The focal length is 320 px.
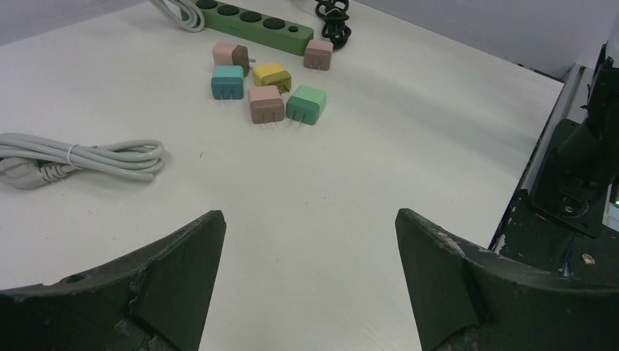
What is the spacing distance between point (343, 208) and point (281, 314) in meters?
0.12

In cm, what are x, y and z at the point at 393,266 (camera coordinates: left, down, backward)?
(-7.4, 8.4, -29.6)

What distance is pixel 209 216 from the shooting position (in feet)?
0.43

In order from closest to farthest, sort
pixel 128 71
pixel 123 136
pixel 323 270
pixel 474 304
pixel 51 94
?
1. pixel 474 304
2. pixel 323 270
3. pixel 123 136
4. pixel 51 94
5. pixel 128 71

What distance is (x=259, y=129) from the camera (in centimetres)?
39.9

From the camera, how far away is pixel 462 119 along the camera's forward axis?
0.44 metres

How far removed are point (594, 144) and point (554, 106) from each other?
0.591ft

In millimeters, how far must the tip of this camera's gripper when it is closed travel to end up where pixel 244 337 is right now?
156

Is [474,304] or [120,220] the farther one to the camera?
[120,220]

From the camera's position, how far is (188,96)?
42.8cm

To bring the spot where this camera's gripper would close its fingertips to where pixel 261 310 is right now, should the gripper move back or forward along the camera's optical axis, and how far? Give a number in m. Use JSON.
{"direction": "forward", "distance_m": 0.113}

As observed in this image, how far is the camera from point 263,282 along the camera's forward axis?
277 mm

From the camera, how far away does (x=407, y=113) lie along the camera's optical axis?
0.44 m

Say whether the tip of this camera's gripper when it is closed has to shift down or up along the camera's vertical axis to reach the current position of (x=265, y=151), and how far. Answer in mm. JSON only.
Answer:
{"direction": "up", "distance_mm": 49}

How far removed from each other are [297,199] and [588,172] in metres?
0.33

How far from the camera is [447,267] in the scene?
3.68 inches

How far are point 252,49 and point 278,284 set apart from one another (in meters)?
0.39

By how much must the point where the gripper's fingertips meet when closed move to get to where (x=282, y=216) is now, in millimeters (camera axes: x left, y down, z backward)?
(31, 22, -172)

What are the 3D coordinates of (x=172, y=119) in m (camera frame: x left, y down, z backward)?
(0.180, -0.072, -0.398)

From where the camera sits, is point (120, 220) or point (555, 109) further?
point (555, 109)

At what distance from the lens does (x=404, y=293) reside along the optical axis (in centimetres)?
28.0

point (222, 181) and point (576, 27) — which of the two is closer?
point (222, 181)

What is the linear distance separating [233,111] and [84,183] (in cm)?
18.6

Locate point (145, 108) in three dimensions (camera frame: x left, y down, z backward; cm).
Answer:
(21.9, -8.8, -40.7)

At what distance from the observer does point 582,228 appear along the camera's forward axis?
1.077 feet

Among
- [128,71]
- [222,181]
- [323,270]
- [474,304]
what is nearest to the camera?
[474,304]

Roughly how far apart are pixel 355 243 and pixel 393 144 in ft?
0.50
